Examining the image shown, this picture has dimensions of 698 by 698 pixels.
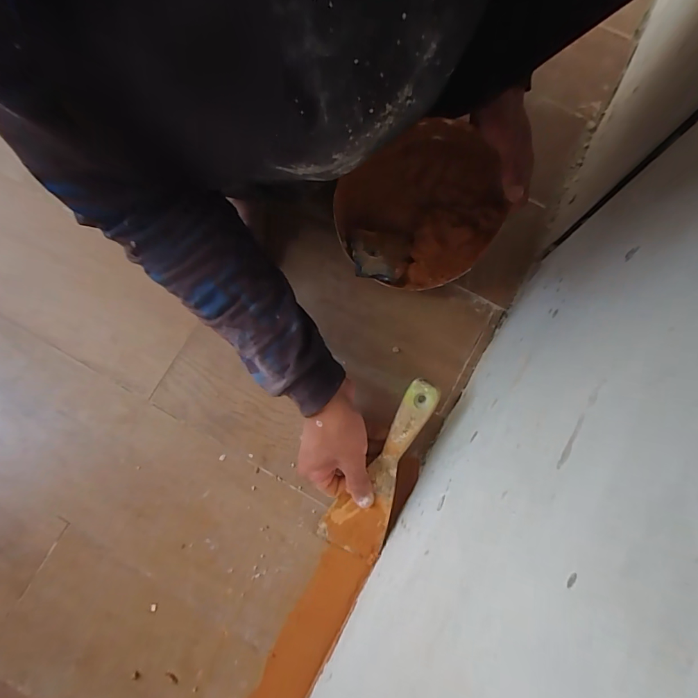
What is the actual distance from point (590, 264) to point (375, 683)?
331 mm

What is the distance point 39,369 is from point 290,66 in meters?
0.508

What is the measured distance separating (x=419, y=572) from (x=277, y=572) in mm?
198

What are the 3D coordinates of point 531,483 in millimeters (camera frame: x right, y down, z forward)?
(95, 70, 211)

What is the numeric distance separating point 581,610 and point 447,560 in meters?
0.138

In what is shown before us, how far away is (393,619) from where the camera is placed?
11.64 inches

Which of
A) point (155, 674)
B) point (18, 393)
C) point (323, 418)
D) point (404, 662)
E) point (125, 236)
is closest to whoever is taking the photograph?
point (404, 662)

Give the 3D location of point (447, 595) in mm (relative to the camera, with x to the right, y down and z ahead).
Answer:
(58, 144, 236)

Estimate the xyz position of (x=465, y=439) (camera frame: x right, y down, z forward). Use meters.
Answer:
(0.104, 0.081, 0.361)

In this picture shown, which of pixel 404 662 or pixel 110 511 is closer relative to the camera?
pixel 404 662

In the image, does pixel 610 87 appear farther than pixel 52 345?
Yes

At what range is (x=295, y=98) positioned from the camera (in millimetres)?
128

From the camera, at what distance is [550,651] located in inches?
5.44

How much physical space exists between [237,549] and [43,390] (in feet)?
0.952

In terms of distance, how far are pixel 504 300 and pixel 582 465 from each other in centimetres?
34.3

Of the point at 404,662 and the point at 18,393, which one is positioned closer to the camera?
the point at 404,662

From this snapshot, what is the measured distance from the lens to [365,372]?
0.463m

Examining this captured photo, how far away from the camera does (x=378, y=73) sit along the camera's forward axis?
4.83 inches

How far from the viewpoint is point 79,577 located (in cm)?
43.0

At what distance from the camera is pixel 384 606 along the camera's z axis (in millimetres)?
331

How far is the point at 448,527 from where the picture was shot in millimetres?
291

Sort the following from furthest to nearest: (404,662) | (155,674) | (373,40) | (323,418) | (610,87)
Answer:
1. (610,87)
2. (155,674)
3. (323,418)
4. (404,662)
5. (373,40)

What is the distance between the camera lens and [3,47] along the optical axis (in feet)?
0.603
